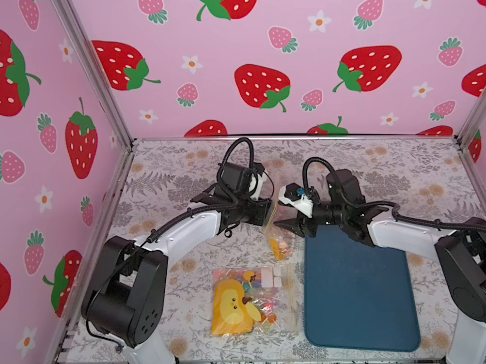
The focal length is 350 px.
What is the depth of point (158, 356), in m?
0.603
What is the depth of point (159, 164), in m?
1.178
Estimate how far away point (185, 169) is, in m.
1.166
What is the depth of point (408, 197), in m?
1.093
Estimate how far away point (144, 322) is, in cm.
47.3
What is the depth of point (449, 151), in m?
1.218
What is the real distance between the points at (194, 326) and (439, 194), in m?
0.806
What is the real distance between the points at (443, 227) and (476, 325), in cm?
15.2
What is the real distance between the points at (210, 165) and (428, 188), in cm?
70.7
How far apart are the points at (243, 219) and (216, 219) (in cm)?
16.0
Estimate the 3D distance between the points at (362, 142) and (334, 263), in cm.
48.4
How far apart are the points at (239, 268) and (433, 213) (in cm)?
59.4
